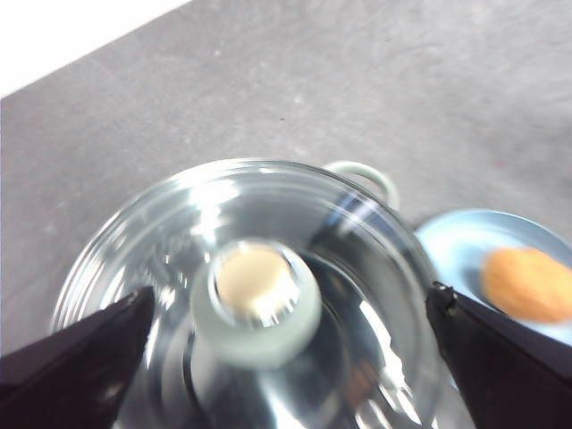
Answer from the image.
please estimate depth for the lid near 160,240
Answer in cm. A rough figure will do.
28 centimetres from the camera.
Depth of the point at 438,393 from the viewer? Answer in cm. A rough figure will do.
Depth: 24 centimetres.
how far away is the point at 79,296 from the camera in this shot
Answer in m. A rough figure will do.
I'd say 0.25 metres.
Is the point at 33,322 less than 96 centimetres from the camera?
Yes
